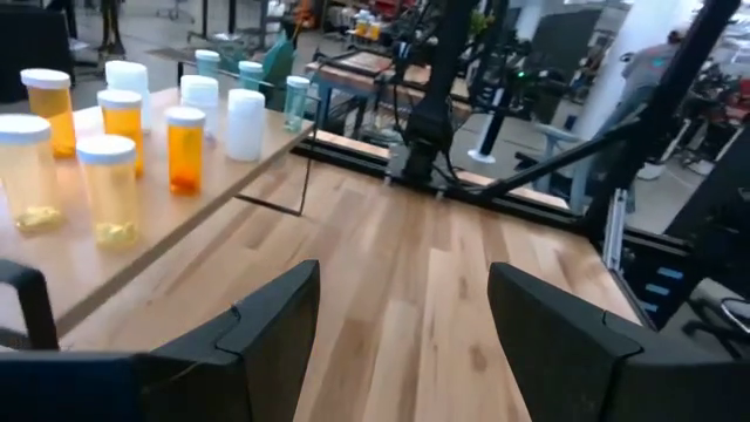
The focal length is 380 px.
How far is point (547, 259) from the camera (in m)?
0.639
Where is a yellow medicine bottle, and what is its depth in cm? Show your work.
Location: (185, 117)
Endpoints: (185, 107), (185, 194)
Size in the image = 194 - 107 = 87 px
Actual size ≈ 6.5 cm
Depth = focal length * actual size / size in the image = 380 * 6.5 / 87 = 28.4 cm
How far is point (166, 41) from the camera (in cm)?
476.7
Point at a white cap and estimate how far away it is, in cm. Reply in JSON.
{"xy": [25, 128], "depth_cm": 19.4}
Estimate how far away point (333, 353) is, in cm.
37.1
